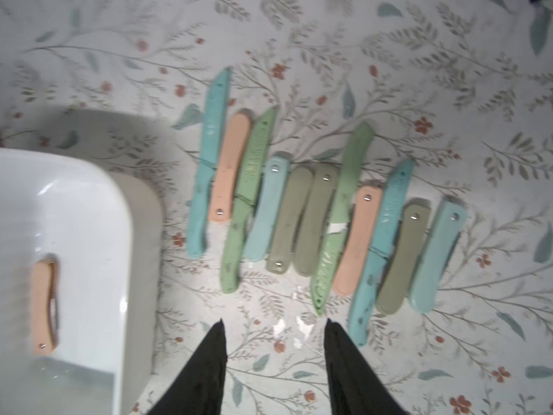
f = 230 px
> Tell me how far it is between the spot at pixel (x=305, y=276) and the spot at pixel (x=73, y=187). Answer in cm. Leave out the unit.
25.3
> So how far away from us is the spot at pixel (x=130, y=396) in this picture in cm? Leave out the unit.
20.3
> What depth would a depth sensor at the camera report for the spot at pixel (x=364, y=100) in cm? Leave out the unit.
21.1
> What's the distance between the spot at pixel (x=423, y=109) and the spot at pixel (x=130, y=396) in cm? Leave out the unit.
34.8
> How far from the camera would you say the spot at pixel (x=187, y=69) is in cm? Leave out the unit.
22.6
